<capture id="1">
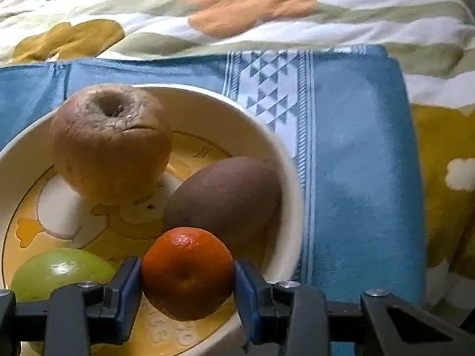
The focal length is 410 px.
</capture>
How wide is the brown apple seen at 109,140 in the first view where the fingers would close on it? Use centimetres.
Approximately 6.5 cm.
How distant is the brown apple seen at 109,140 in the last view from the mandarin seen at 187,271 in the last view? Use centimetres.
Approximately 9.8 cm.
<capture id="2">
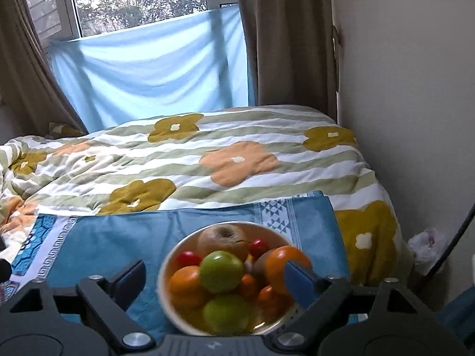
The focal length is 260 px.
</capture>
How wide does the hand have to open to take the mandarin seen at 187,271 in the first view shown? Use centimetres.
Approximately 3.2 cm.
